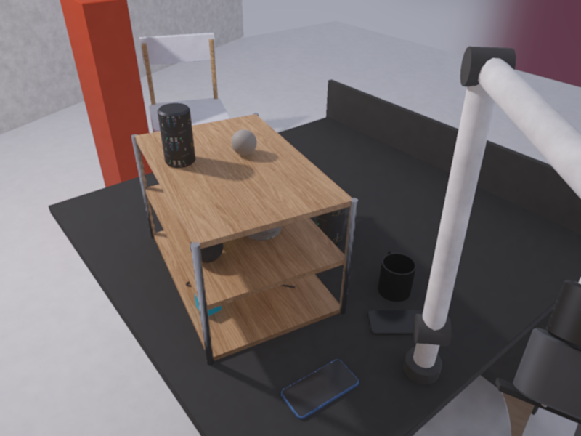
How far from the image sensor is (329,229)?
1.262 meters

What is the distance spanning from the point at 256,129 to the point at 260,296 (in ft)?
1.340

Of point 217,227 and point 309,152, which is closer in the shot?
point 217,227

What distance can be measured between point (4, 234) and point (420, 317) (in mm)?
2445

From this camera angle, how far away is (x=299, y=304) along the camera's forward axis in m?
1.090

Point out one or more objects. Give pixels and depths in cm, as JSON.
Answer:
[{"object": "phone", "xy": [319, 389], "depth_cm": 91.0}, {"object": "ball", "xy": [244, 142], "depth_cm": 102.5}, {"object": "can", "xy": [176, 134], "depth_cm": 96.5}, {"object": "mug", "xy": [396, 282], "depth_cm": 108.3}]

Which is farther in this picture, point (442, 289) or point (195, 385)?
point (195, 385)

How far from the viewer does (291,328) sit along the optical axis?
3.390 feet

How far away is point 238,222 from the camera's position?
0.849m

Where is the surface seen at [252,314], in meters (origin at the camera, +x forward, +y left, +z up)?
(1.062, 0.085, -0.215)

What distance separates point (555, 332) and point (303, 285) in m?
0.747

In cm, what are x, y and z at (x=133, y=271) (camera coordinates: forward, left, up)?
(119.5, 39.3, -13.4)

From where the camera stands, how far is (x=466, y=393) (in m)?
1.780

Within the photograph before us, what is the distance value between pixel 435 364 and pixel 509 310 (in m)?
0.289

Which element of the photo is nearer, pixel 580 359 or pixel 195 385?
pixel 580 359

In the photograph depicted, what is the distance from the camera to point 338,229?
4.152 ft

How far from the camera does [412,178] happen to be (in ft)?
5.243

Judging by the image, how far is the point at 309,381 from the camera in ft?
3.029
